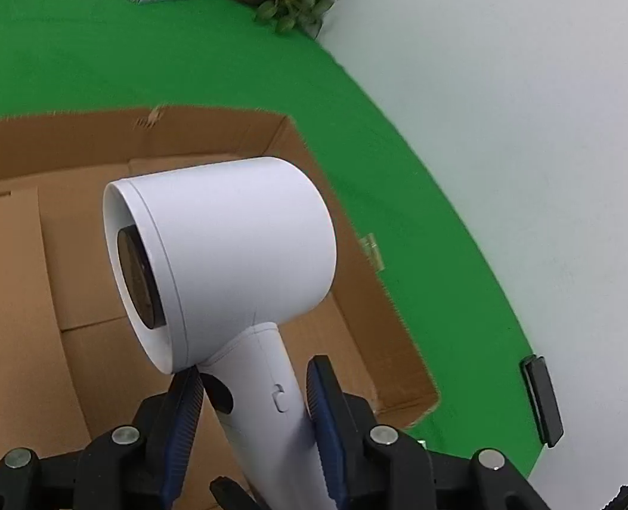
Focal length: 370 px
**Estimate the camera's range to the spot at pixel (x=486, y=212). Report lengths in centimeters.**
I'd say 62.4 cm.

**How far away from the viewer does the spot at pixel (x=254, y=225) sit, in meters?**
Maybe 0.099 m.

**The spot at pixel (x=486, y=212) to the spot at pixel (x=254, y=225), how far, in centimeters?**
That's roughly 62.9 cm.

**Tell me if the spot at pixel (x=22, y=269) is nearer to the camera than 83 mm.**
Nope.

